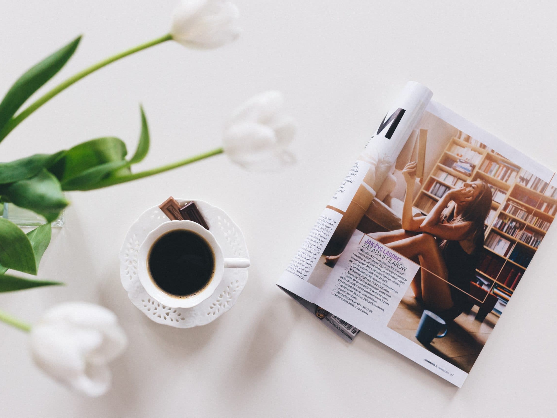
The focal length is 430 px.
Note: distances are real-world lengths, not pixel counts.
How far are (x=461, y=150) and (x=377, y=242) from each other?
194 mm

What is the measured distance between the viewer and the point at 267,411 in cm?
64

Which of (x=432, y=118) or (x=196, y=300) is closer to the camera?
(x=196, y=300)

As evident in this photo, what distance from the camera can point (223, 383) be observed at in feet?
2.08

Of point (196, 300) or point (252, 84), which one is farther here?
point (252, 84)

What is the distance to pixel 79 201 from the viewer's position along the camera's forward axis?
0.62 m

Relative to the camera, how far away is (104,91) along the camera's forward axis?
2.08ft

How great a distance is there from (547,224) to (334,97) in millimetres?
395

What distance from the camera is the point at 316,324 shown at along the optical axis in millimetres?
647

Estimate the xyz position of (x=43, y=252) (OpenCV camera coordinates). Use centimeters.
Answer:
(-30, 6, 56)

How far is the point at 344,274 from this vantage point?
0.64 metres

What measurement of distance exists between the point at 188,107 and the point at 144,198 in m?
0.15

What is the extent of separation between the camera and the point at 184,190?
64 centimetres

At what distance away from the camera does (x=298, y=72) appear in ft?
2.15

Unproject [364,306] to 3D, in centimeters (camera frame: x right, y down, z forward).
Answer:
(13, 15, 64)

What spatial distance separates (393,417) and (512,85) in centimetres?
56

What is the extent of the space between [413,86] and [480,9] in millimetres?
188

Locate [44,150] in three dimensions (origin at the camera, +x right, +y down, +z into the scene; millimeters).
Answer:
(-338, -84, 624)

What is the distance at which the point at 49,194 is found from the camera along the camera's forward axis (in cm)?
29

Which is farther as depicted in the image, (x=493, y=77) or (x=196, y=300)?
(x=493, y=77)

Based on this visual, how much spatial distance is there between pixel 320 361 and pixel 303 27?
1.68ft
